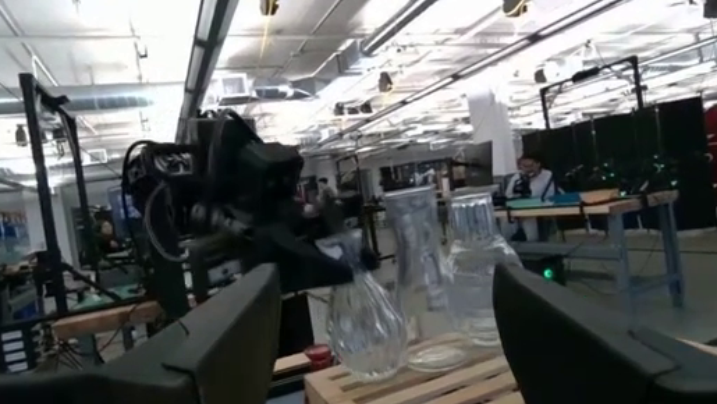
I'm trying to tell which is farther from the camera, the point at (61,293) or the point at (390,198). Tell me briefly.
The point at (61,293) is the farther one.
How far does the camera sit from the point at (319,32)? Tell me briefly.
The depth is 4.49 m.
Estimate the camera's range to the point at (14,311). Tell me briefly.
2.03 m or so.
How far is the point at (358,36) from me, looking through this camera? Tell me briefly.
I'd estimate 4.69 m.
Could you estimate how far the point at (592,268) is from the camera? Tell me briefly.
Estimated at 3.52 m.
the point at (526,399) further than 0.064 m from cam
Answer yes or no.
yes
Now find how far the point at (358,36) is from the point at (390,198). Tell me briefly.
Approximately 4.63 m.
